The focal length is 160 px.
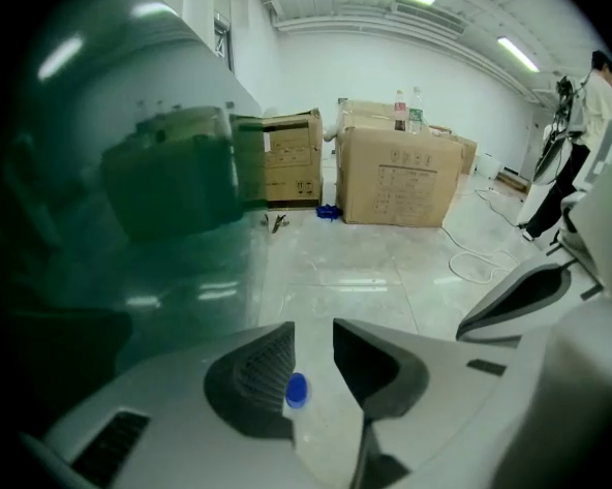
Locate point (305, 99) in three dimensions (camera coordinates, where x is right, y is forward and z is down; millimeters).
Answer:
(-43, 2258, -2667)

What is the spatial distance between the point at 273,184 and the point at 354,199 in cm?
46.1

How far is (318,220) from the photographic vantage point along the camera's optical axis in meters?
0.83

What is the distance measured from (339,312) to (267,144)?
82.0cm

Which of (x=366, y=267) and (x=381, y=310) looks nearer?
(x=381, y=310)

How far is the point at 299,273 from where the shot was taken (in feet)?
1.84

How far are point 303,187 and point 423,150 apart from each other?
0.62 metres

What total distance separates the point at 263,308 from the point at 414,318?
0.46m

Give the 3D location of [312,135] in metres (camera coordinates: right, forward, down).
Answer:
(0.028, 0.662, -0.524)

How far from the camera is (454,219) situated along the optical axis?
0.77 meters

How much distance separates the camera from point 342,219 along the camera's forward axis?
821 mm

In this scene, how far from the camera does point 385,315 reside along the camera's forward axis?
40.4 centimetres

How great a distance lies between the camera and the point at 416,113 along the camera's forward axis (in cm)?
47.9

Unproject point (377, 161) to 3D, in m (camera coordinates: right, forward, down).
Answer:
(0.295, 0.564, -0.345)

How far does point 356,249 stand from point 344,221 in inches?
8.74

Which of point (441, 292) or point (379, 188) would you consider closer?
point (441, 292)

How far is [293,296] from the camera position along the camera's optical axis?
0.49m

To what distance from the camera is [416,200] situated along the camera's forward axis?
0.63m

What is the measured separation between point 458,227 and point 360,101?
1.00 m

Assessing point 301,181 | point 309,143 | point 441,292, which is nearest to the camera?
point 441,292

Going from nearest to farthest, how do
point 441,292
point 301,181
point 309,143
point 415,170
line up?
point 441,292, point 415,170, point 309,143, point 301,181

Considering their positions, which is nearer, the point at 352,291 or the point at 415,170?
the point at 352,291

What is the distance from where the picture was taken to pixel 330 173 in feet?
5.58
